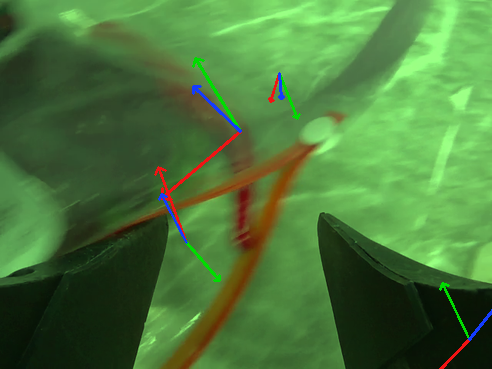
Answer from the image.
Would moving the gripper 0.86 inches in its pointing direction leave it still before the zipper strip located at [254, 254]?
No

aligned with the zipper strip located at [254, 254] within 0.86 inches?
No

